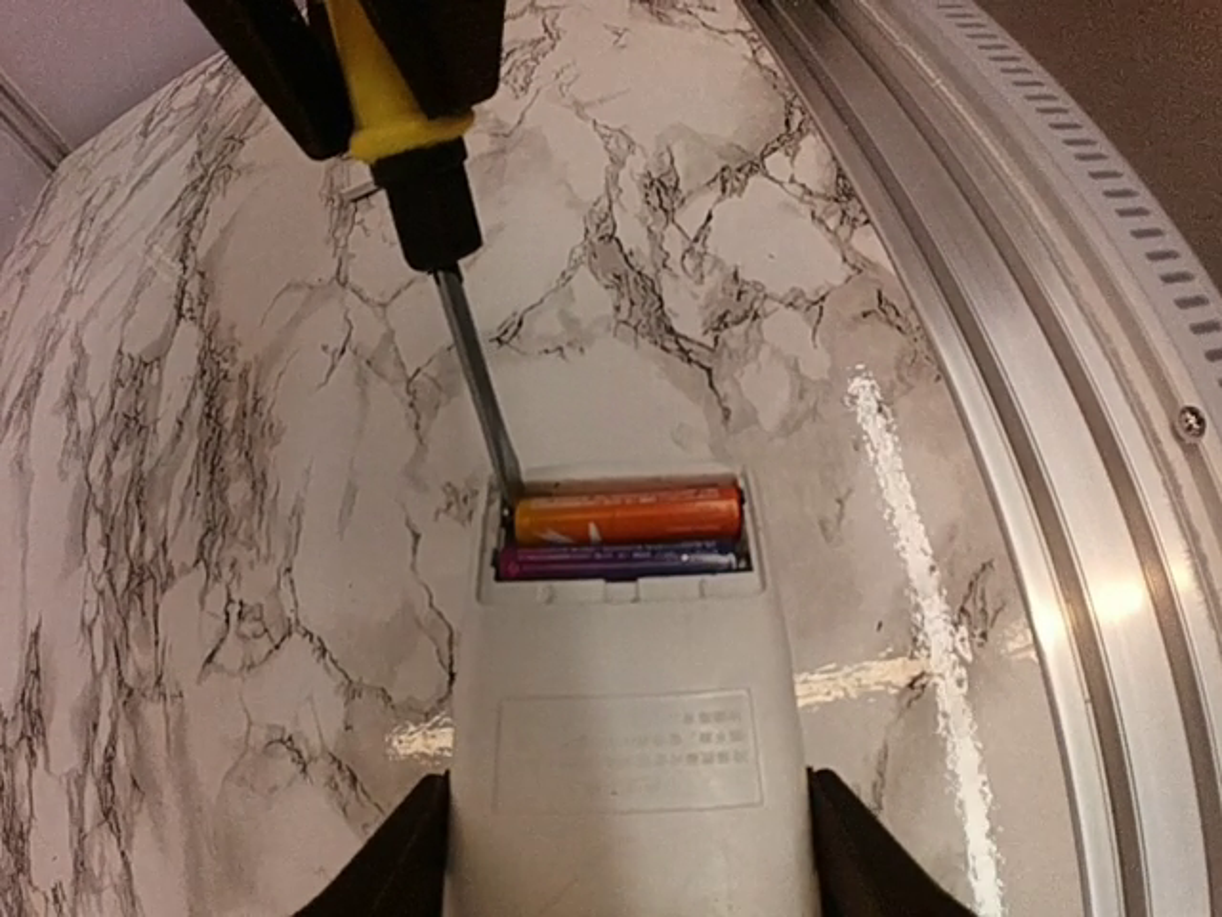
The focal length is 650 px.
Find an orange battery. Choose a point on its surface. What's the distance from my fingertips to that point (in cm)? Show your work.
Where the fingertips would meet: at (629, 808), depth ≈ 9.3 cm
Orange battery: at (694, 514), depth ≈ 11.8 cm
Ahead = object depth − fingertip depth = 11.8 − 9.3 = 2.5 cm
Right of the fingertips ≈ 1.2 cm
Down from the fingertips ≈ -4.5 cm
Total distance = √(ahead² + right² + down²) = √(2.5² + 1.2² + (-4.5)²) = 5.3 cm
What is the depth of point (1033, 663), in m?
0.135
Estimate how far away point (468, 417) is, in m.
0.199
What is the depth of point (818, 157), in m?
0.215
